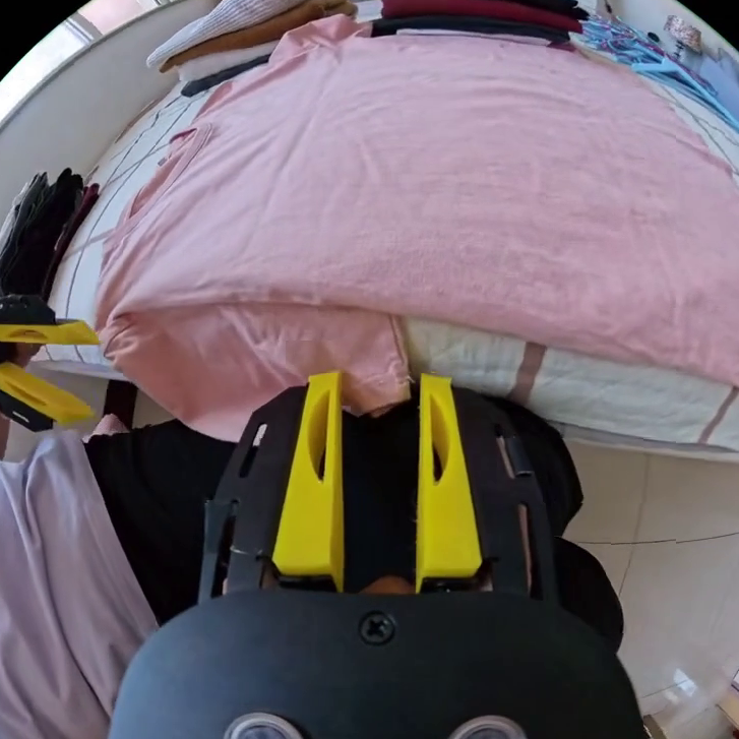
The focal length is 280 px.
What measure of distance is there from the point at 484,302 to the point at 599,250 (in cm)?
8.7

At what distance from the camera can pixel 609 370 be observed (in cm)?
14.9

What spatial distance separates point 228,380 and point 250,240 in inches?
4.10

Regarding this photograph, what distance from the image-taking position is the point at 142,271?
0.753 ft

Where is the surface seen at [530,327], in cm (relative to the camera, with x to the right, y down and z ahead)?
(9.0, -2.6, 14.7)

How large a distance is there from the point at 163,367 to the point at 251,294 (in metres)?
0.122

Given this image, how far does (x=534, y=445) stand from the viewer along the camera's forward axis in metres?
0.163

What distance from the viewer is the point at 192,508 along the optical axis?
0.186 metres

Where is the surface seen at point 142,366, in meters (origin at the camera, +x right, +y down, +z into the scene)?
(-0.200, -0.010, 0.209)

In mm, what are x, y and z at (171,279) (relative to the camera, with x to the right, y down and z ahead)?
(-161, -79, 199)

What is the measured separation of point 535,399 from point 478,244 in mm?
115

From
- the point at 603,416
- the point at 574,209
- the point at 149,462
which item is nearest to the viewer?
the point at 574,209

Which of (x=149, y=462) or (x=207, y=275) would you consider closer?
(x=207, y=275)

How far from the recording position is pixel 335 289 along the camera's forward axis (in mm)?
157

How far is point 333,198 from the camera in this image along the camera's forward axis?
17.2cm

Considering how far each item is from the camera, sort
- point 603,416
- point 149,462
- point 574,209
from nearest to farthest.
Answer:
point 574,209
point 603,416
point 149,462

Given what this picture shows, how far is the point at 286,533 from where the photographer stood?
0.201 feet

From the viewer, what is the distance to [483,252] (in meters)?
0.150

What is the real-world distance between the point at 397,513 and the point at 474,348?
4.33 inches

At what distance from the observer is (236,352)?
0.197 m

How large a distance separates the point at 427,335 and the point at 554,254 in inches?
3.65

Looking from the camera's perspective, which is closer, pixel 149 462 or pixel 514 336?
pixel 514 336
